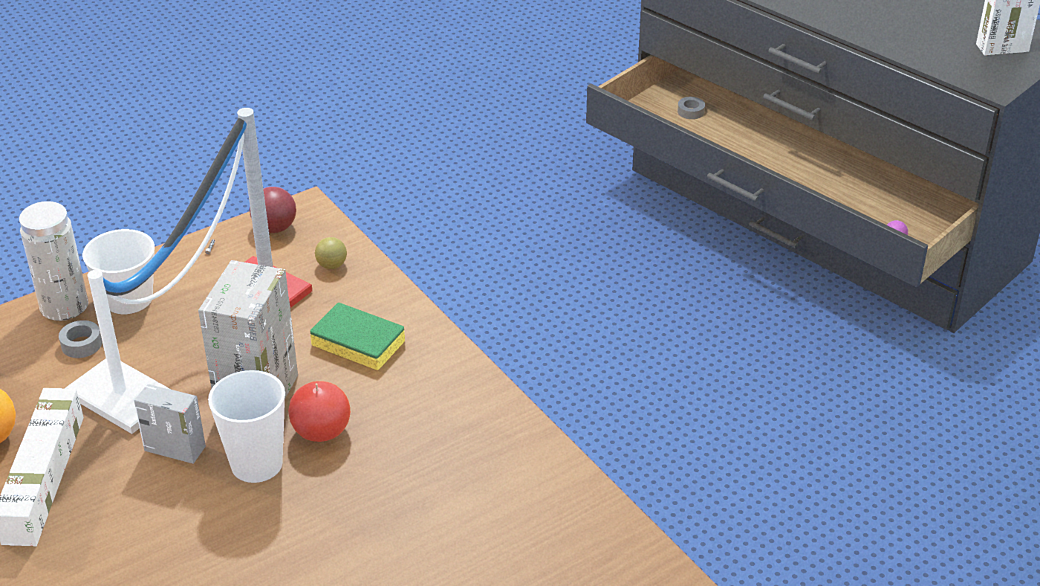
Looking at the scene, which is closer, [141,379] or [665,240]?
[141,379]

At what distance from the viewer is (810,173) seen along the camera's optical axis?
309.3 cm

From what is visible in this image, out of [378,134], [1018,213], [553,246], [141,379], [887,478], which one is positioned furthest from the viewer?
[378,134]

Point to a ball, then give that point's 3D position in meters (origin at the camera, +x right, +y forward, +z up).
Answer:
[330,253], at (-0.250, 2.114, 0.053)

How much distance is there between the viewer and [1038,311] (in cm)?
310.0

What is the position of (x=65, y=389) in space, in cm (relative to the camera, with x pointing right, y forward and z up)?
(-53.9, 188.9, -11.4)

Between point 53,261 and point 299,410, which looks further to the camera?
point 53,261

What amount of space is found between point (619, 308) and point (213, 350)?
1.375 metres

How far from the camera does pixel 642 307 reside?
10.210ft

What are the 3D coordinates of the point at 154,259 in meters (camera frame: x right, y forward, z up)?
(-0.435, 1.899, 0.040)

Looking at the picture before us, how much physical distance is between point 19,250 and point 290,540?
170.9 centimetres

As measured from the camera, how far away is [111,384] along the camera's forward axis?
1.946 metres

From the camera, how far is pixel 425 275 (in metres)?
3.190

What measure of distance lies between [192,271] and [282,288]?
311 millimetres

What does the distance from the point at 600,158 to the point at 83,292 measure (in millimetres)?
1652

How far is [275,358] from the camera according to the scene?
189.1 cm

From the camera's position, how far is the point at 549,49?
386.4 centimetres

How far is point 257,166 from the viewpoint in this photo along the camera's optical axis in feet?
6.495
